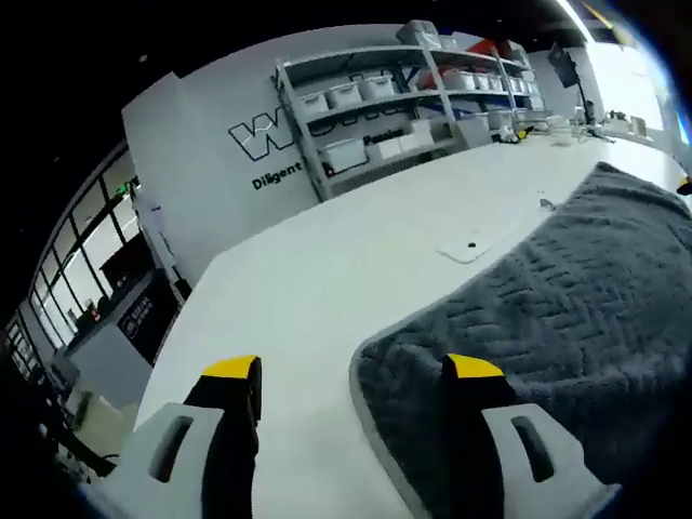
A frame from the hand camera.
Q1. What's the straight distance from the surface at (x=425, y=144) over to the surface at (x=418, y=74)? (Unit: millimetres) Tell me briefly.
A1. distance from the surface at (x=425, y=144) to the surface at (x=418, y=74) is roughly 1258 millimetres

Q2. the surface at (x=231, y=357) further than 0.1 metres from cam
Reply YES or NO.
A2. YES

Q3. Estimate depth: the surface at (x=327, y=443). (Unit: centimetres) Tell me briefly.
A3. The range from the camera to the surface at (x=327, y=443) is 11.2 centimetres.

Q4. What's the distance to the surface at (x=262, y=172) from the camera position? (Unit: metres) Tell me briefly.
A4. From the lens, the surface at (x=262, y=172) is about 2.132 metres away.

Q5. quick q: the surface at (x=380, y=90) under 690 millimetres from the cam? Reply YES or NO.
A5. NO

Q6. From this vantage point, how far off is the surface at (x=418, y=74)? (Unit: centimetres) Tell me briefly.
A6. From the viewpoint of this photo, the surface at (x=418, y=74) is 222.9 centimetres away.

